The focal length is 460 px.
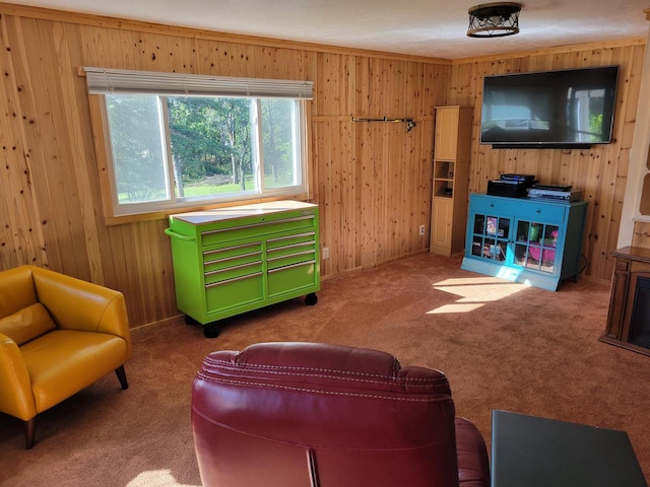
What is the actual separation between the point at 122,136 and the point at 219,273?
121 centimetres

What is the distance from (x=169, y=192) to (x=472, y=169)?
3.52m

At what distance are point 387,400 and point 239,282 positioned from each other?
2.89 meters

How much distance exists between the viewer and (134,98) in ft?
11.0

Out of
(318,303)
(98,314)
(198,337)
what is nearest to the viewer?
(98,314)

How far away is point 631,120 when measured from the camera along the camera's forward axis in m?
4.17

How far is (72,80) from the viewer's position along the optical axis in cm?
302

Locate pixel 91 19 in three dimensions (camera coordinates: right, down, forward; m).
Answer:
(-1.51, -1.45, 2.99)

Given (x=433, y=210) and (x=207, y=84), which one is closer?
(x=207, y=84)

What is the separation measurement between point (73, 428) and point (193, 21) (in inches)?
104

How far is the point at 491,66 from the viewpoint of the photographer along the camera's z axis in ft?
16.6

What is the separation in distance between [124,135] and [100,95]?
1.02ft

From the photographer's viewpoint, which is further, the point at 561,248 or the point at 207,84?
the point at 561,248

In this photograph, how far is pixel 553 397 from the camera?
2.70 metres

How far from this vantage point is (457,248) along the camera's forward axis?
5652 millimetres

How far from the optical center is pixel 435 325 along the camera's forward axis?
3697 millimetres

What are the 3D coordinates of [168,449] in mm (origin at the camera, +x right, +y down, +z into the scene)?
(-782, 1030, 2307)

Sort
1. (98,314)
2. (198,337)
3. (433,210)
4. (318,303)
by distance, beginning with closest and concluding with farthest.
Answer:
(98,314) < (198,337) < (318,303) < (433,210)

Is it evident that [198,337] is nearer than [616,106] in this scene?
Yes

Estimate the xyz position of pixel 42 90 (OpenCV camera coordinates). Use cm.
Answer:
(-179, -97, 292)

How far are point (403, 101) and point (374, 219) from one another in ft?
4.35

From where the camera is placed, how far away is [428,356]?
3.20 metres

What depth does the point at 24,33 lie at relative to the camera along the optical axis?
2803 mm
